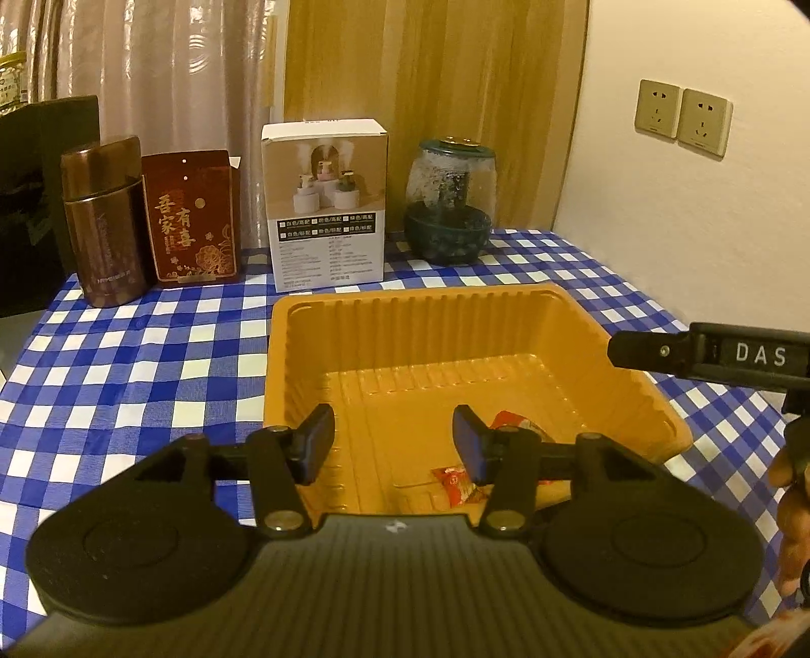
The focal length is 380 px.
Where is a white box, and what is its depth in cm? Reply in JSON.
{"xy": [324, 170], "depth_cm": 37.1}
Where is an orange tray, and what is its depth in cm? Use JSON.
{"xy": [395, 359], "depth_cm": 33.9}
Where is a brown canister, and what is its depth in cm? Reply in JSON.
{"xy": [102, 188], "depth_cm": 31.0}
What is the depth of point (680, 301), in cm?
44.9
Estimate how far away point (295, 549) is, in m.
0.052
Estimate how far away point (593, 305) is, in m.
0.468
